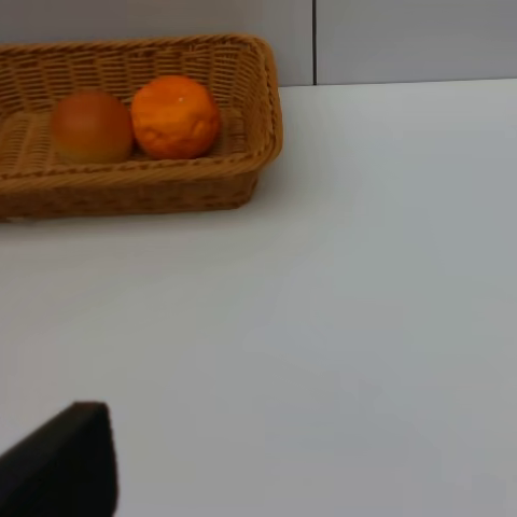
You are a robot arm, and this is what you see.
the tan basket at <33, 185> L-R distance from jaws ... 0.214 m left.
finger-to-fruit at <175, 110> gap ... 0.444 m.
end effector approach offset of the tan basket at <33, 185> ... 0.350 m.
